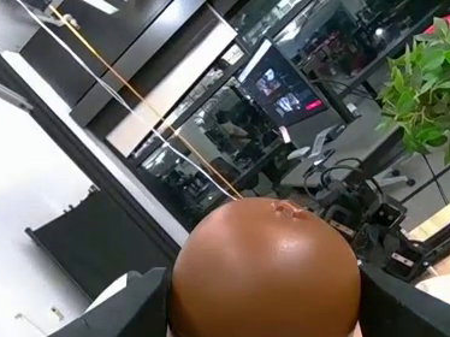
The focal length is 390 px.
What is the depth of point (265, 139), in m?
3.600
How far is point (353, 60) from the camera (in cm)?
336.4
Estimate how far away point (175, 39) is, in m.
3.209
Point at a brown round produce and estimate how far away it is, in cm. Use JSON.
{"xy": [264, 301], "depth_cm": 9.0}
